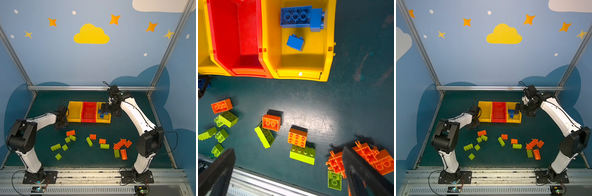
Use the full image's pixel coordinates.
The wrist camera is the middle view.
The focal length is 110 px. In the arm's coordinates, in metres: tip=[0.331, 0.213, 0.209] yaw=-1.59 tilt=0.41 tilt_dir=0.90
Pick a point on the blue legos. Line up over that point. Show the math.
Blue legos: at (295, 16)
Spot straight below the gripper: (308, 95)
Error right in the image ≈ -0.031 m
Error up in the image ≈ 0.160 m
Image right, in the arm's axes = (cos(yaw), sin(yaw)) = (cos(-1.59), sin(-1.59)) = (-0.019, -1.000)
Image up, in the arm's axes = (-sin(yaw), cos(yaw)) = (1.000, -0.019)
Move = error right × image right + error up × image up = -0.031 × (-0.019, -1.000) + 0.160 × (1.000, -0.019) = (0.161, 0.028) m
Goal = tip + move = (0.331, 0.213) + (0.161, 0.028) = (0.492, 0.241) m
Distance to move = √(0.161² + 0.028²) = 0.163 m
Already lined up (within 0.02 m)? 0.163 ≥ 0.02, so no
